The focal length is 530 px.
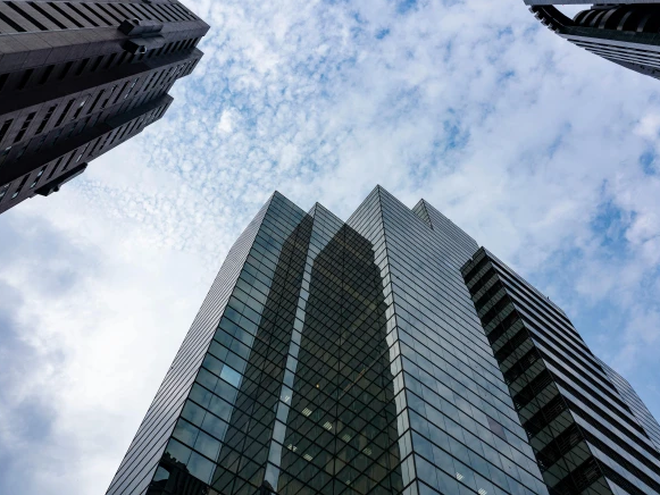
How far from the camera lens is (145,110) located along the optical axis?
2789 inches

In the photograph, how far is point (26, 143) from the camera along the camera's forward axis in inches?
1768

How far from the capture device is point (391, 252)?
48.9 metres

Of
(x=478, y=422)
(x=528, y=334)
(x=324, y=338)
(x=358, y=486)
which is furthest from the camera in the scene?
(x=528, y=334)

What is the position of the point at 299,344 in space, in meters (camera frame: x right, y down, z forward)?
(-2.20, 7.05, 38.55)

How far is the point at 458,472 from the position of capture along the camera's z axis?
2569 cm

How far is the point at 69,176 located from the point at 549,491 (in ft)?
190

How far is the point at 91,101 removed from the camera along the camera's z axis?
51.3 metres

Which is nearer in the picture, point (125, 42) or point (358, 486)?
point (358, 486)

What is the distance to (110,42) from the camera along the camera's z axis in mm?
48726

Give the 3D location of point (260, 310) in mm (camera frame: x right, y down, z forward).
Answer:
(-5136, 4726, 39853)

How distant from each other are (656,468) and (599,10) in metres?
64.6

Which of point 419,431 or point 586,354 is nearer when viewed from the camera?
point 419,431

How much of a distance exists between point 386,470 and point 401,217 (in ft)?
135

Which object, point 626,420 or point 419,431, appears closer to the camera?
point 419,431

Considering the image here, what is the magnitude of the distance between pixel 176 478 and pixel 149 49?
47.3 m

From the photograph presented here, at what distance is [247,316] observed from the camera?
37932 mm

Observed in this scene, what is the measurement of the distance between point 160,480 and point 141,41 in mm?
45078

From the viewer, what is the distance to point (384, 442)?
27270 mm

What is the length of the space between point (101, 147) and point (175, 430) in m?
48.1

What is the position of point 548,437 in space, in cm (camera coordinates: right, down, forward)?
(1622, 1416, 3888)

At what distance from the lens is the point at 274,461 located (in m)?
28.1

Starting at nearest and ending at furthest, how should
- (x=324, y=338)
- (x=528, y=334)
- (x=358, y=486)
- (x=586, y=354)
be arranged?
1. (x=358, y=486)
2. (x=324, y=338)
3. (x=528, y=334)
4. (x=586, y=354)
